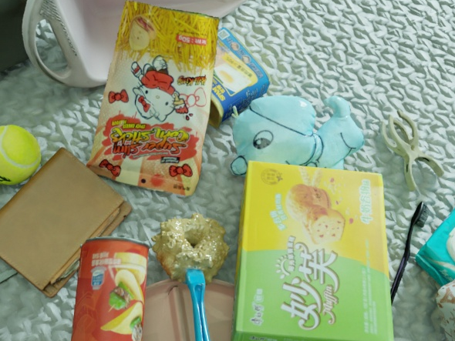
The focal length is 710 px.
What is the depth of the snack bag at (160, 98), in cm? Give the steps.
Opposite edges: (174, 9), (138, 186)
Physical size ≈ 20.4 cm
Size in the image = √((174 - 138)² + (186 - 9)²) = 181 px
Depth = focal length × physical size / size in the image = 710 × 20.4 / 181 = 80.0 cm
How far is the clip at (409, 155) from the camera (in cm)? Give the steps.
Opposite edges: (381, 123), (416, 187)
Physical size ≈ 9.2 cm
Size in the image = √((416 - 381)² + (187 - 123)²) = 73 px
Depth = focal length × physical size / size in the image = 710 × 9.2 / 73 = 89.5 cm
